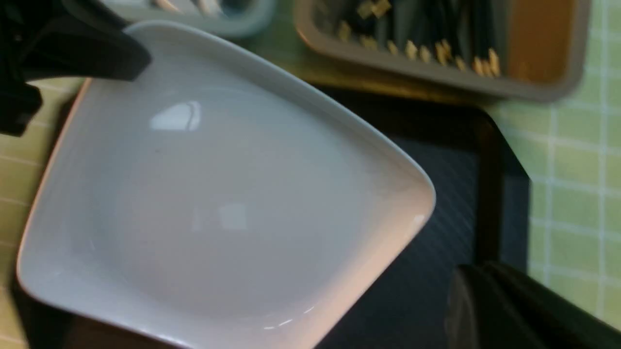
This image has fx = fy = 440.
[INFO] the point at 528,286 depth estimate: 3.8 in
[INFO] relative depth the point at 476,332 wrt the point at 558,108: -13.5 in
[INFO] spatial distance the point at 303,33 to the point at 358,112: 4.1 in
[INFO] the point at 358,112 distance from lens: 16.9 in
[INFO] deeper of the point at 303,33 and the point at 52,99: the point at 52,99
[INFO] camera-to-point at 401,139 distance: 16.6 in
